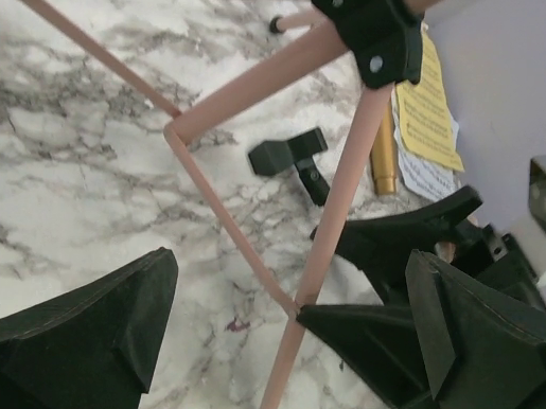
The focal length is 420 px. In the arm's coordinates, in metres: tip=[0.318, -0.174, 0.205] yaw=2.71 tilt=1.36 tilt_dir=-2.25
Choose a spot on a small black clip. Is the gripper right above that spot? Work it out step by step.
Small black clip: pixel (271, 156)
Going straight down, the gripper lands at: (82, 310)
Error right in the picture ≈ 0.138 m
Error up in the picture ≈ 0.159 m
Picture right, in the arm's axes = (cos(yaw), sin(yaw)) = (cos(2.71), sin(2.71)) = (-0.908, 0.418)
Picture up, in the arm's axes = (-sin(yaw), cos(yaw)) = (-0.418, -0.908)
Move = error right × picture right + error up × picture up = 0.138 × (-0.908, 0.418) + 0.159 × (-0.418, -0.908) = (-0.192, -0.087) m
Target = tip + move = (0.318, -0.174) + (-0.192, -0.087) = (0.126, -0.261) m
Distance to move = √((-0.192)² + (-0.087)²) = 0.211 m
Lined up (within 0.02 m)? 0.211 ≥ 0.02, so no
